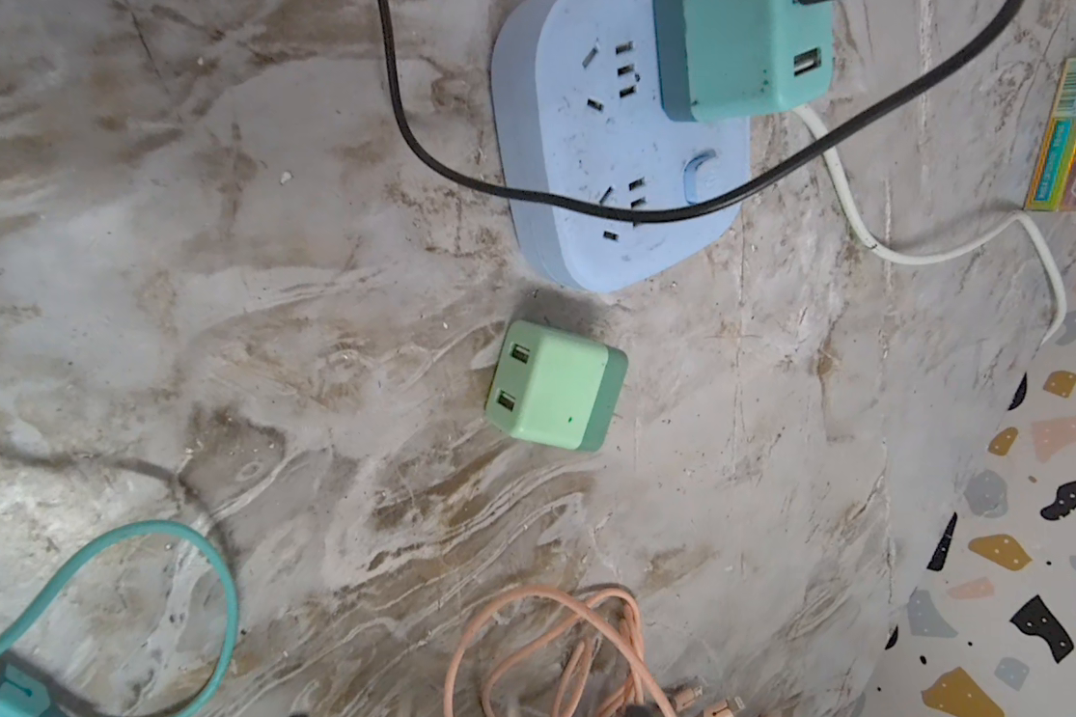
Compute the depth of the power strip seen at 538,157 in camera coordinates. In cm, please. 21.1 cm.
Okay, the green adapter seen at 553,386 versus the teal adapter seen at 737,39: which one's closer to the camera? The teal adapter.
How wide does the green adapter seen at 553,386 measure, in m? 0.050 m.
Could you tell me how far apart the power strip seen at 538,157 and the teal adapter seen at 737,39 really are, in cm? 6.5 cm.
